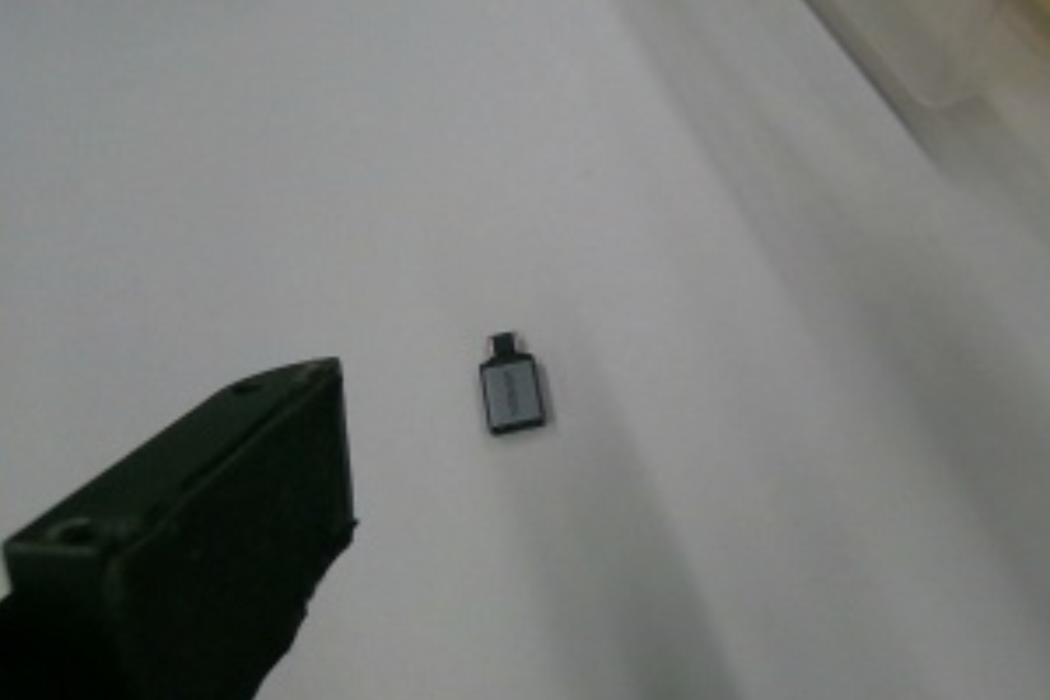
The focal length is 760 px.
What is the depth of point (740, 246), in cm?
22.2
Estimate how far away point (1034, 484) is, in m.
0.193
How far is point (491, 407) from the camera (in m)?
0.192
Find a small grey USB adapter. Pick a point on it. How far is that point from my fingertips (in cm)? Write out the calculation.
Where the fingertips would meet: pixel (702, 369), depth: about 11.2 cm
Small grey USB adapter: pixel (505, 372), depth: about 19.6 cm
Ahead = object depth - fingertip depth = 19.6 - 11.2 = 8.4 cm
Right of the fingertips: about -4.4 cm
Down from the fingertips: about 0.6 cm
Total distance = sqrt(ahead^2 + right^2 + down^2) = sqrt(8.4^2 + (-4.4)^2 + 0.6^2) = 9.5 cm
